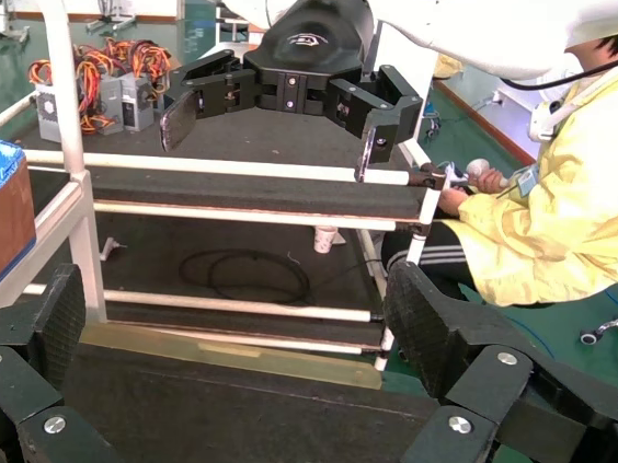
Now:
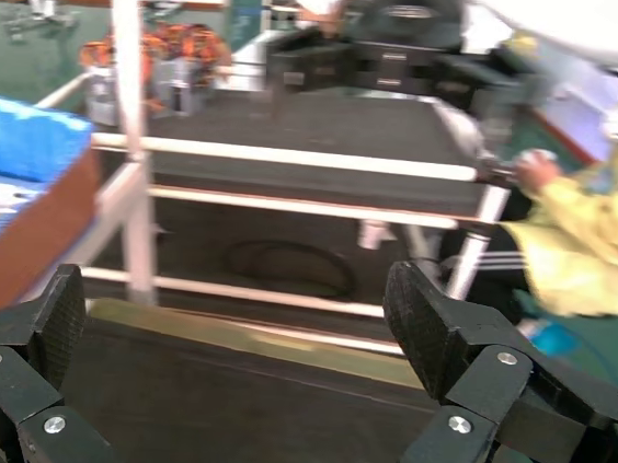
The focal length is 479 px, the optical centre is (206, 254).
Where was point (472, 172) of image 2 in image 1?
[407, 177]
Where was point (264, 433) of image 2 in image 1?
[212, 440]
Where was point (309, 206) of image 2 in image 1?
[259, 215]
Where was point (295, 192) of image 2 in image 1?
[244, 202]
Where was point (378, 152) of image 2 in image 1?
[322, 160]
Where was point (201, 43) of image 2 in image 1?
[149, 58]
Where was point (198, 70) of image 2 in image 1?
[148, 85]
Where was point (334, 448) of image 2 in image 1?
[280, 449]
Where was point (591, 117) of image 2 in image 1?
[524, 118]
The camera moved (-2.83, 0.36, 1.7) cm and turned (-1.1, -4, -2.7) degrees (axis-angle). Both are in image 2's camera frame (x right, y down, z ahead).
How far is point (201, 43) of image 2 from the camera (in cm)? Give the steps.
Same point in image 1: (149, 58)
Lens distortion: small
Corrected for the turn = (149, 58) rotated by (1.1, 4, 2.7) degrees = (192, 47)
Disparity in x = 192 − 201 = -9 px, too small to triangulate
Estimated depth ≈ 139.3 cm
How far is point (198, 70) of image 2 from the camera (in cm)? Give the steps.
Same point in image 1: (148, 85)
Lens distortion: small
Corrected for the turn = (148, 85) rotated by (1.1, 4, 2.7) degrees = (190, 74)
Disparity in x = 190 − 198 = -8 px, too small to triangulate
Estimated depth ≈ 137.5 cm
